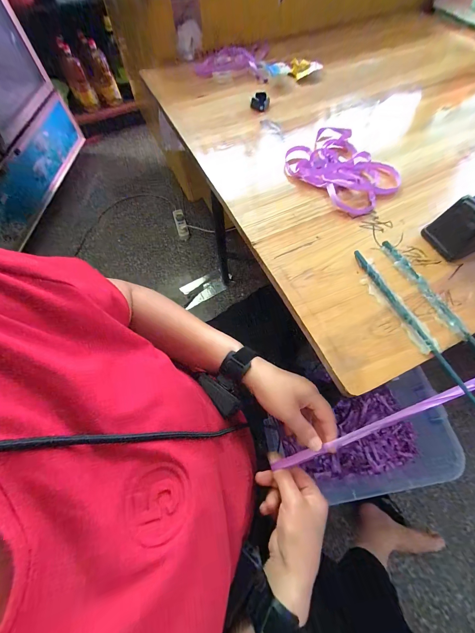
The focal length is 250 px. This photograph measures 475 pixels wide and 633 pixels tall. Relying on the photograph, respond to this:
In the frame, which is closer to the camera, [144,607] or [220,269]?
[144,607]

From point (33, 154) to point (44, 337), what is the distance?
5.692 feet

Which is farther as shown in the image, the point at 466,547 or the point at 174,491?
the point at 466,547

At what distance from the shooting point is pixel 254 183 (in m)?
0.804

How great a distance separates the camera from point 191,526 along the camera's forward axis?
19.2 centimetres

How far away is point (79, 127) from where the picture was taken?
1.735m

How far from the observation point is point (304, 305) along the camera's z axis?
31.8 centimetres

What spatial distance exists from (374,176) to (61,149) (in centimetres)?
205.0

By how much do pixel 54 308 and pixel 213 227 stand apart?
1231 mm

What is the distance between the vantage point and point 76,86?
184.1cm

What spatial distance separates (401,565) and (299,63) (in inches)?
53.54

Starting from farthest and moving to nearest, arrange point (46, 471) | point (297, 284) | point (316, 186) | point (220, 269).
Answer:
1. point (220, 269)
2. point (316, 186)
3. point (297, 284)
4. point (46, 471)

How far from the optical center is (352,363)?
0.288m

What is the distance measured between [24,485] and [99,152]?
6.972ft

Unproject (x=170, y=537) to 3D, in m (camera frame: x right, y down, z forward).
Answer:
(-0.047, 0.156, 0.178)

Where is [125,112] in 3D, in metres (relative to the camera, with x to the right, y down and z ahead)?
(-0.762, -1.390, 1.719)

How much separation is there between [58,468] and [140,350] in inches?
4.56

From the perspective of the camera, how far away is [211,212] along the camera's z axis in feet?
4.240

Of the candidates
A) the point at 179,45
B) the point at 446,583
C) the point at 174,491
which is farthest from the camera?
the point at 446,583

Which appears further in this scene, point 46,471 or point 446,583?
point 446,583

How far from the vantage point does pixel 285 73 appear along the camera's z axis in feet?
1.858

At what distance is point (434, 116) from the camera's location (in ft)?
1.856

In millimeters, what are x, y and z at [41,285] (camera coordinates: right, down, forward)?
(-142, -23, 184)
